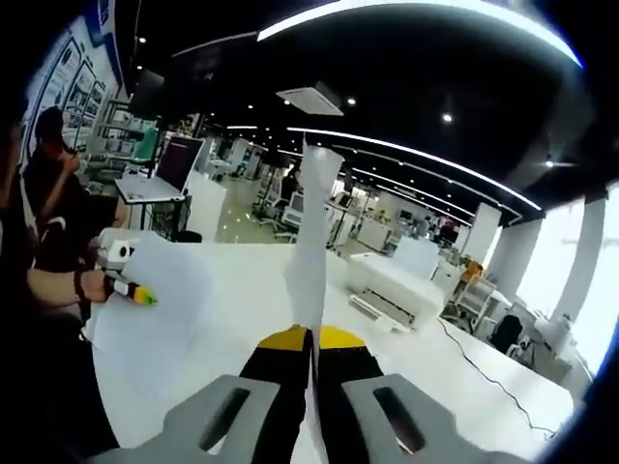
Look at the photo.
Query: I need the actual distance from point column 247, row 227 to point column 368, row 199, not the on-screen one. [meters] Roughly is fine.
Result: Approximately 3.2 m.
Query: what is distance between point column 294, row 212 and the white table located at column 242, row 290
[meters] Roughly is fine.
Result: Approximately 2.8 m.
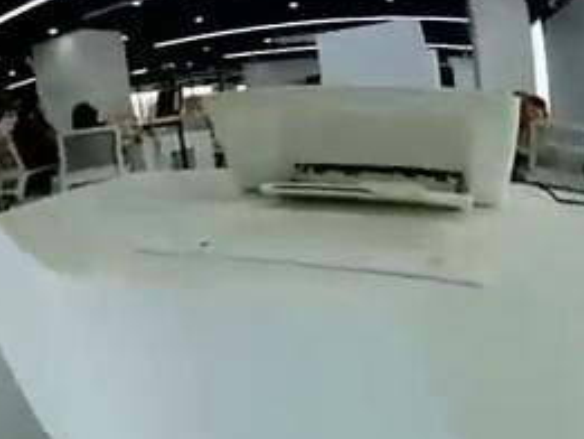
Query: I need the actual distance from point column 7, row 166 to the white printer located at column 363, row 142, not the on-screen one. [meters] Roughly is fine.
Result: Approximately 3.5 m.
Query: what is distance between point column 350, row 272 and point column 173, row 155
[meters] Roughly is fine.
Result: Approximately 3.5 m.
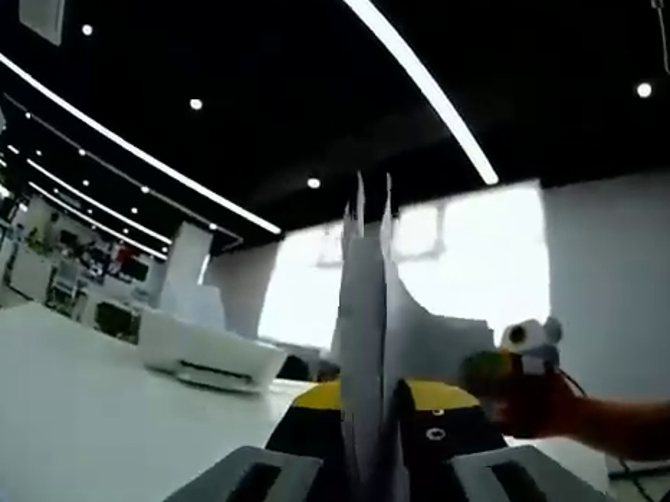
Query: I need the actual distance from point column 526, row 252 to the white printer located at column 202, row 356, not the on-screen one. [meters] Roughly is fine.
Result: Approximately 2.6 m.
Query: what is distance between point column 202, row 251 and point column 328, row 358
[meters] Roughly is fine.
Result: Approximately 4.0 m.
